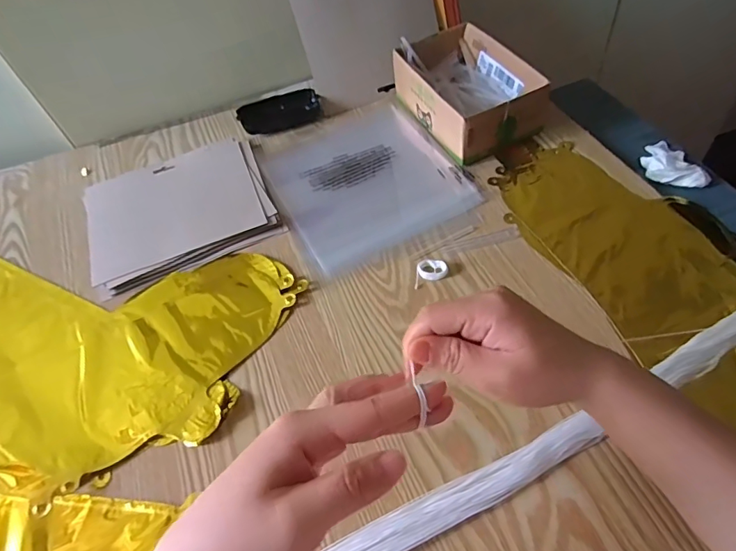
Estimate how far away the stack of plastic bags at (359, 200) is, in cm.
60.0
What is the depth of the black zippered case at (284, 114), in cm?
66.7
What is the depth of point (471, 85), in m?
0.60
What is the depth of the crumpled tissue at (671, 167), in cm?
57.2
